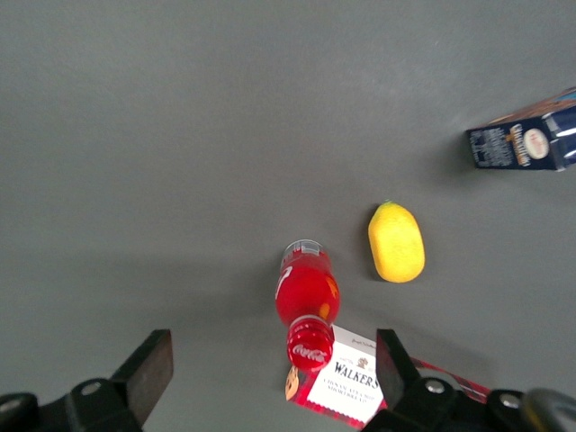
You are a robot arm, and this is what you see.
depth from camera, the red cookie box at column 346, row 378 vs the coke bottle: farther
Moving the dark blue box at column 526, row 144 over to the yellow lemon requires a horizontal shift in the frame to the left.
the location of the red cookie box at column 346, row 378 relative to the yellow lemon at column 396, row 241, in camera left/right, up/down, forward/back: 44 mm left, 145 mm down and 24 mm forward
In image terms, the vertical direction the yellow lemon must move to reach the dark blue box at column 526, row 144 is up.
